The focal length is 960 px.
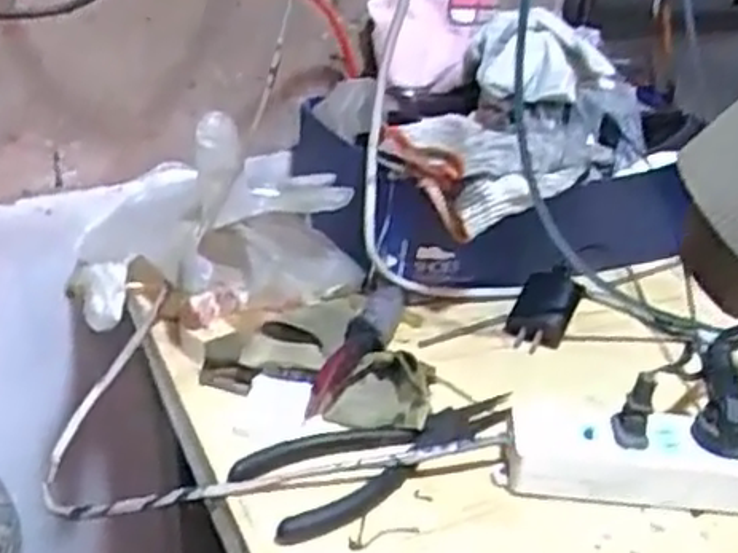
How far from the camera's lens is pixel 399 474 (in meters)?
0.555

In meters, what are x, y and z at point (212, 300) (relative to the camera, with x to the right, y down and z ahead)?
(-0.112, 0.017, 0.690)

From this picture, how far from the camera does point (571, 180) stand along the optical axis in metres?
0.687

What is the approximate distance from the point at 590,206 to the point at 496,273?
0.280 ft

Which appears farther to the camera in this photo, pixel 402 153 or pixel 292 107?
pixel 292 107

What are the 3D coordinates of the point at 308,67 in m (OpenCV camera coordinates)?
(-0.051, -0.178, 0.816)

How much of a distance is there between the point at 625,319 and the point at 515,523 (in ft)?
0.810

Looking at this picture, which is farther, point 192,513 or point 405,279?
point 192,513

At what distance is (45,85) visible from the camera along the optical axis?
0.738 metres

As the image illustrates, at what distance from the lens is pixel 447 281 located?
0.722m

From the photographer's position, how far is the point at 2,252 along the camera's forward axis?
797 millimetres

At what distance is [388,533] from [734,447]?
0.201 meters

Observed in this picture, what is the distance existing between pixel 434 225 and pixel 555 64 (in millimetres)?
166

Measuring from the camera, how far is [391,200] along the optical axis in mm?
683

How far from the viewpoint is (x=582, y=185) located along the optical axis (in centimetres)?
69.2

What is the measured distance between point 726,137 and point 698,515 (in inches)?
13.96

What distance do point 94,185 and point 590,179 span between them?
0.398 metres

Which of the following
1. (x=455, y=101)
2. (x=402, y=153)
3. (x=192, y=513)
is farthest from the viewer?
(x=192, y=513)

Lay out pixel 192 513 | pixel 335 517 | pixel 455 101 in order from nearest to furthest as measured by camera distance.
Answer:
pixel 335 517 < pixel 455 101 < pixel 192 513

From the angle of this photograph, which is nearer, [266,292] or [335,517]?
[335,517]

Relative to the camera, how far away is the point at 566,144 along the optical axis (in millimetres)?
714

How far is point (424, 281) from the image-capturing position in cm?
71.8

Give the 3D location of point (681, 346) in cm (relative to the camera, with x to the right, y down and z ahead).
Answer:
(23.1, 5.2, 70.4)
